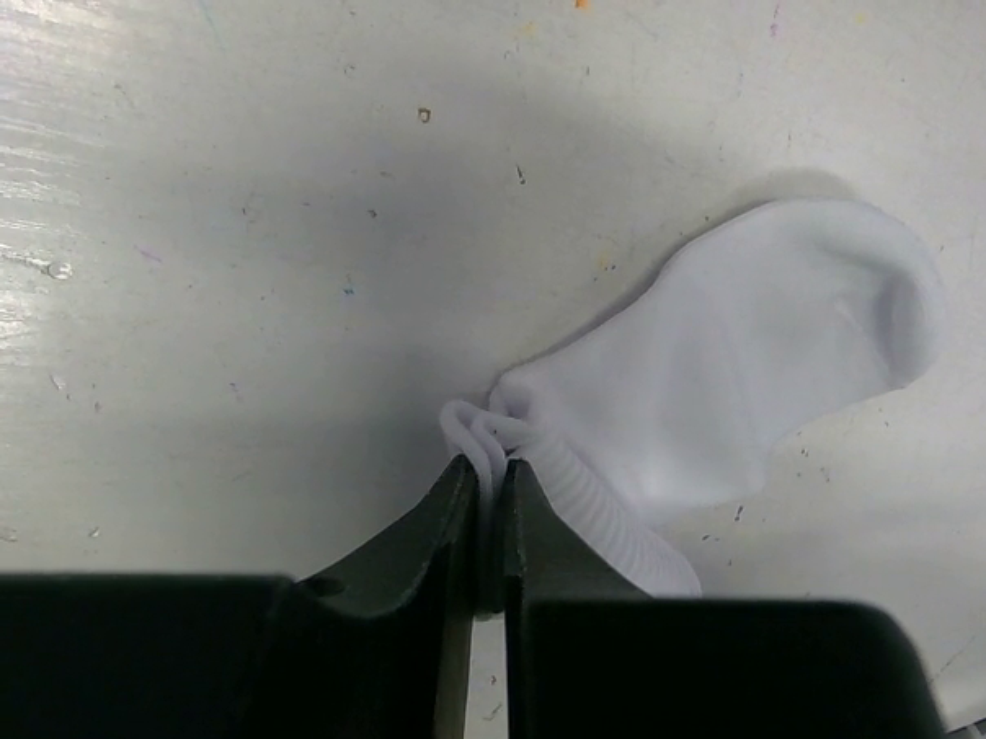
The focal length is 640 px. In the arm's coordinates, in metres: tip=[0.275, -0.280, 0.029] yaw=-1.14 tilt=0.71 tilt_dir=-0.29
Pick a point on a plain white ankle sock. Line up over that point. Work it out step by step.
Plain white ankle sock: at (751, 358)
Where the gripper would land: (494, 471)
Error right in the picture ≈ 0.094 m
Error up in the picture ≈ 0.011 m
Picture right, in the arm's axes = (cos(yaw), sin(yaw)) = (cos(-1.14), sin(-1.14)) = (0.418, -0.909)
Picture up, in the arm's axes = (-sin(yaw), cos(yaw)) = (0.909, 0.418)
Move = error right × picture right + error up × picture up = 0.094 × (0.418, -0.909) + 0.011 × (0.909, 0.418) = (0.049, -0.081) m
Target = tip + move = (0.275, -0.280) + (0.049, -0.081) = (0.324, -0.361) m
Length of the move = √(0.049² + (-0.081)²) = 0.095 m
Lined up before the move (within 0.02 m)? 0.095 ≥ 0.02, so no
